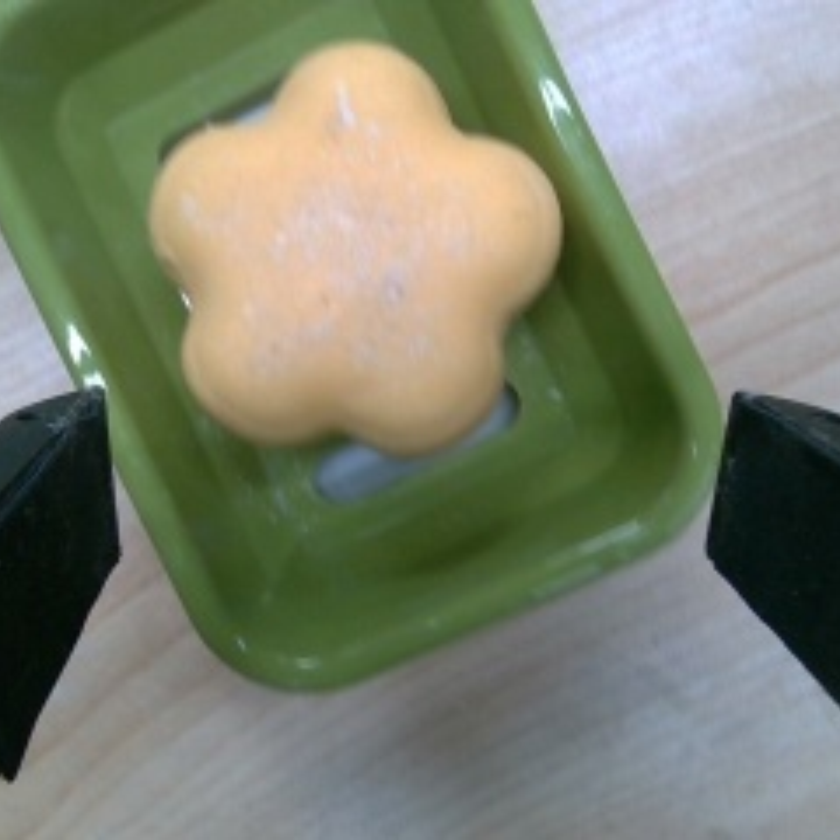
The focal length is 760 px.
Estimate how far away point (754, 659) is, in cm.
15.4
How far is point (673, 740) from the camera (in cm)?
15.6
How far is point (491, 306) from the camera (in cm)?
11.5
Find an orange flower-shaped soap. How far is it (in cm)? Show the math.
Position in the image: (355, 246)
Endpoints: (189, 136), (499, 393)
Apparent size = √((499 - 189)² + (393 - 136)²) = 403 px
Real size ≈ 6.4 cm
Depth = focal length × real size / apparent size = 760 × 6.4 / 403 = 12.1 cm
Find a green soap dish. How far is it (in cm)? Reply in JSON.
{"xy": [617, 474], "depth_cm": 13.6}
